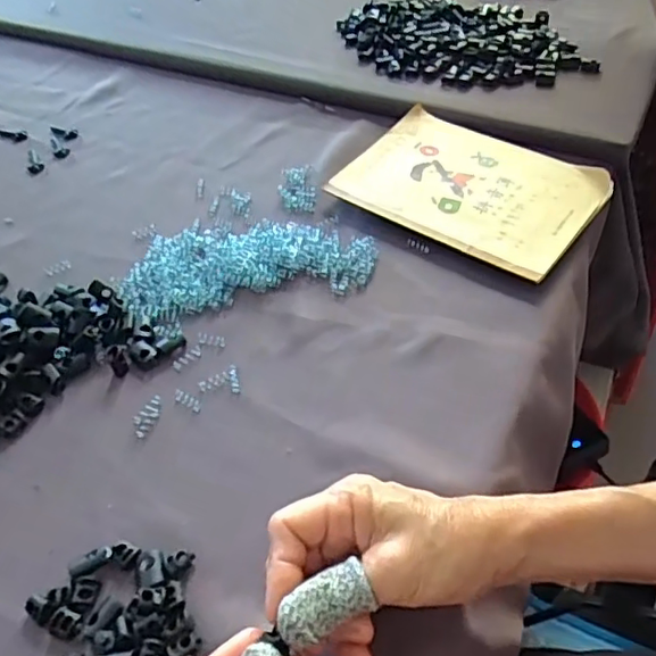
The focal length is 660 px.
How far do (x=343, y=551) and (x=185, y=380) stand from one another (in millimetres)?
189

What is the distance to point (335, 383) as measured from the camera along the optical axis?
45.3 centimetres

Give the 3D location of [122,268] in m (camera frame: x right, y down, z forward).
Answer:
(-0.165, -0.050, 0.560)

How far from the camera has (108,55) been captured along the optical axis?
827 mm

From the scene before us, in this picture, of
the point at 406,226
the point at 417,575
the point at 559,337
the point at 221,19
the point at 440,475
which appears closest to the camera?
the point at 417,575

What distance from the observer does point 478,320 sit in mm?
473

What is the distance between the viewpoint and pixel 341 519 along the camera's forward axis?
32.3 centimetres

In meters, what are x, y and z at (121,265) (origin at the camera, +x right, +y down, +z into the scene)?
(-0.167, -0.053, 0.563)

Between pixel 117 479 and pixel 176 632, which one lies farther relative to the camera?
pixel 117 479

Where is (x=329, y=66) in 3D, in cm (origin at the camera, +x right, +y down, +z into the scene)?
(0.1, -28.8, 70.8)

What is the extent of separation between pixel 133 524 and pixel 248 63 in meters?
0.532

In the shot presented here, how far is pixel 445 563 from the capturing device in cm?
31.0

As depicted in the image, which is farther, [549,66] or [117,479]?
[549,66]

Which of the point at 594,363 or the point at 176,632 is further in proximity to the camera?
the point at 594,363

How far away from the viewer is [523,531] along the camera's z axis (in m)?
0.318

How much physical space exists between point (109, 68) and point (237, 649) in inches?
27.84

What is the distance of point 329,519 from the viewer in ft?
1.063

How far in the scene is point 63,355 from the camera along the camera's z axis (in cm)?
49.0

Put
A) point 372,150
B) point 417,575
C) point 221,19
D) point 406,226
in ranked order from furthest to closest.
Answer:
point 221,19 → point 372,150 → point 406,226 → point 417,575

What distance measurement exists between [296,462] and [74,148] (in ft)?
1.498

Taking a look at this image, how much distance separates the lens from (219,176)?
0.626 m

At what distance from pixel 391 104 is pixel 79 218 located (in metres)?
0.318

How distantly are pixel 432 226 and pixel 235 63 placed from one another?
0.368 metres
